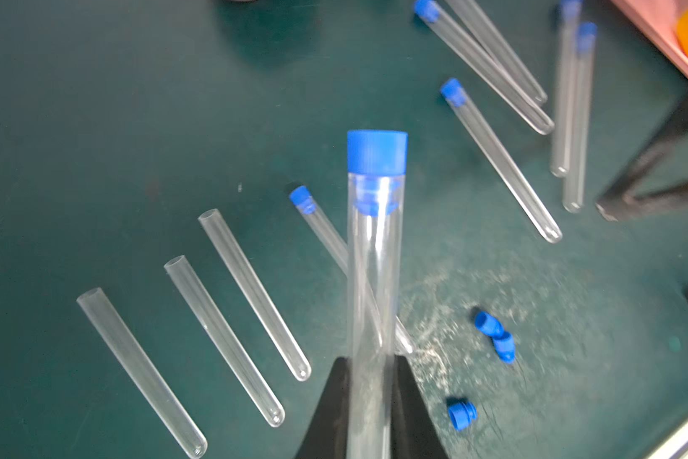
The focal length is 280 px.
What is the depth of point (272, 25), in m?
0.245
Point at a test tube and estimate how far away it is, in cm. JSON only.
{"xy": [95, 303], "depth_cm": 22.3}
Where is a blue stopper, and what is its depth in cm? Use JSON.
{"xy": [461, 411], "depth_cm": 22.5}
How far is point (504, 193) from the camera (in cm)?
24.8
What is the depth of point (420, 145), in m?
0.246
